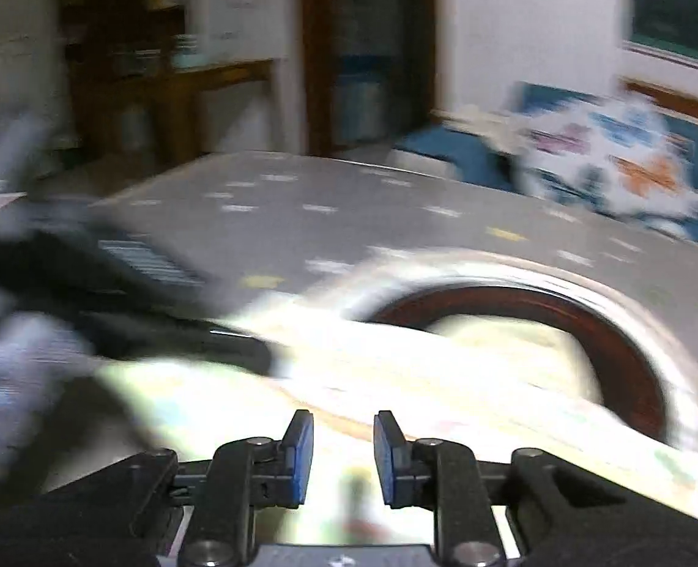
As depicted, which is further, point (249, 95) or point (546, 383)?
point (249, 95)

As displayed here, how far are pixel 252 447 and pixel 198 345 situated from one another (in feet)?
0.386

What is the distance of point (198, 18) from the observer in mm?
2483

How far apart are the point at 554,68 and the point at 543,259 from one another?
1.685 meters

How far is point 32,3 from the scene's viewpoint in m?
2.955

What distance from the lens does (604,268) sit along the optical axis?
0.385 metres

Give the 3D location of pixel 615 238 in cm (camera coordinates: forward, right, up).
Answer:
(44.2, 29.4, 5.3)

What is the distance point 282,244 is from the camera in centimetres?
43.6

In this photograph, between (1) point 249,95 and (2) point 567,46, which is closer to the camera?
(2) point 567,46

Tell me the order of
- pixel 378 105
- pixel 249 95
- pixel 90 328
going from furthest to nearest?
1. pixel 378 105
2. pixel 249 95
3. pixel 90 328

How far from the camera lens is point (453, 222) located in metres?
0.472

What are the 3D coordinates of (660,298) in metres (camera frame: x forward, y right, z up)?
(0.339, 0.279, -0.009)

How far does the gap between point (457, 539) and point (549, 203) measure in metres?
0.546

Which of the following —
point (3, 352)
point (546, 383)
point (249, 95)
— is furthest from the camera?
point (249, 95)

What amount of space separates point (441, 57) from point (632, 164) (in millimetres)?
1041

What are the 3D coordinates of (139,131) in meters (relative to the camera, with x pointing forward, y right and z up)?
(4.068, -2.097, 1.557)

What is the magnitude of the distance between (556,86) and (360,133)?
191.0cm

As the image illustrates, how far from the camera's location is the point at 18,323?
0.504 feet

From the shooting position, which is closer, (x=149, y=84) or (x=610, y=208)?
(x=610, y=208)

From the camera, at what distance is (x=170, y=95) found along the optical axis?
1.903 metres

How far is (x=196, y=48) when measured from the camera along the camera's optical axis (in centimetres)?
247.4

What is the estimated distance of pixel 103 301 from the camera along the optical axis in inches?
6.85

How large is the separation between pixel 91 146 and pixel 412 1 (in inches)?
132.81
